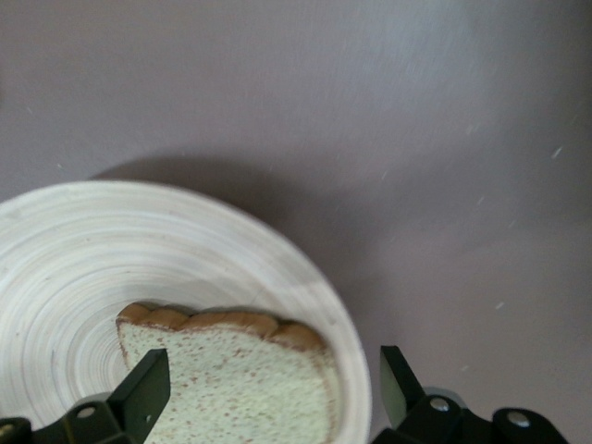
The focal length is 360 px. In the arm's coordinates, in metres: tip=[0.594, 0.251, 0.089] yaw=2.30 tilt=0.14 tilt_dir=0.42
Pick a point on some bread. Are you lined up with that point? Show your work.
Bread: at (231, 388)
Where the gripper would land: (283, 300)
Gap right in the image ≈ -0.033 m
Gap up in the image ≈ -0.058 m
Image right, in the arm's axes = (cos(yaw), sin(yaw)) = (cos(2.30), sin(2.30)) = (-0.666, 0.746)
Image up, in the arm's axes = (-sin(yaw), cos(yaw)) = (-0.746, -0.666)
Move = gap right × image right + gap up × image up = -0.033 × (-0.666, 0.746) + (-0.058) × (-0.746, -0.666) = (0.065, 0.014) m
Target = tip + move = (0.594, 0.251) + (0.065, 0.014) = (0.659, 0.265) m
Distance to move = √(0.065² + 0.014²) = 0.066 m
Lined up (within 0.02 m)? 0.066 ≥ 0.02, so no
